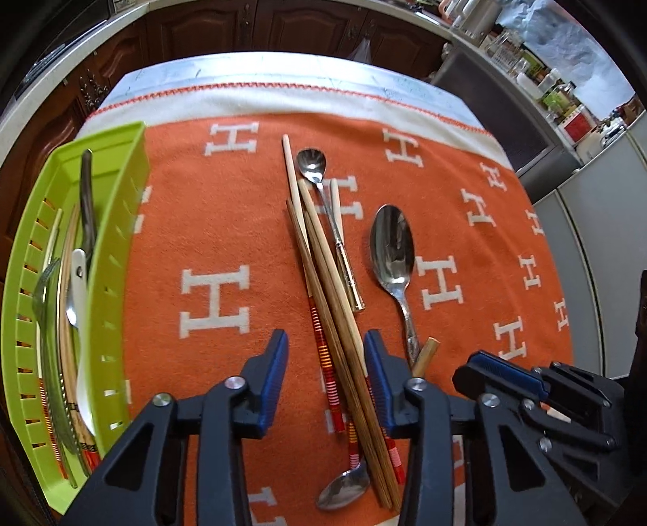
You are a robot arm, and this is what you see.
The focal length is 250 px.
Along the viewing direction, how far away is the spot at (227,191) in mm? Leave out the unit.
175
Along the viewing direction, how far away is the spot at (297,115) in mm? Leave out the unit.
218
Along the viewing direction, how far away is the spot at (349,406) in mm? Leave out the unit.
142
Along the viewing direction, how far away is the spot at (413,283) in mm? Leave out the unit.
187
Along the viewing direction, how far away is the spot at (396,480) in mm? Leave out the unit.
124
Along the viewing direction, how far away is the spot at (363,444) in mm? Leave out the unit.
132
